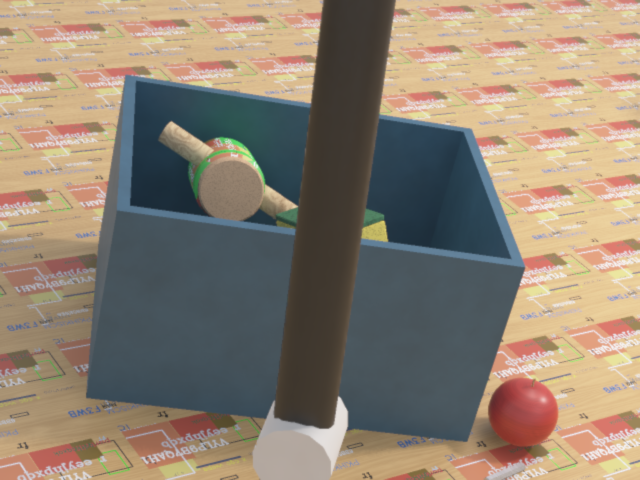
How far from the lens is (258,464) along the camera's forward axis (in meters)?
1.141

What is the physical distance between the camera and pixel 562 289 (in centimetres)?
185.6

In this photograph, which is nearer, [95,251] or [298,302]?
[298,302]

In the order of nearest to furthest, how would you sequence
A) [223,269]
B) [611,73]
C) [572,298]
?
[223,269]
[572,298]
[611,73]

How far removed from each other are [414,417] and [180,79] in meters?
0.825

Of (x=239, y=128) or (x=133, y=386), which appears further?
(x=239, y=128)

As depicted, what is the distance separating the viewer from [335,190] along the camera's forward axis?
102.9 cm

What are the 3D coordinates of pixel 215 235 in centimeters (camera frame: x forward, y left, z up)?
(137.6, 9.9, 0.4)

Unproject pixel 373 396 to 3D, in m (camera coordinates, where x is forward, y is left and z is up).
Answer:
(1.491, -0.055, -0.160)

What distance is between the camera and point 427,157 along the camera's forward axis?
1.682m

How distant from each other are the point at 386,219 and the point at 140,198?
11.38 inches

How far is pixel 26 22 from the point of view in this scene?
220.9cm

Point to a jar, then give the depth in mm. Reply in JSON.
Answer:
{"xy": [227, 181], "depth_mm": 1529}

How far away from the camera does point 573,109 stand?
2374 millimetres

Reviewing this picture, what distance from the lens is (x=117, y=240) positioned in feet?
4.492

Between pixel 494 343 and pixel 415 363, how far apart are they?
0.082 meters

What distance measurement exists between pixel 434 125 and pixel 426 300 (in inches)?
11.82

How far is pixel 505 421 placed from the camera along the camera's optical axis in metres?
1.514
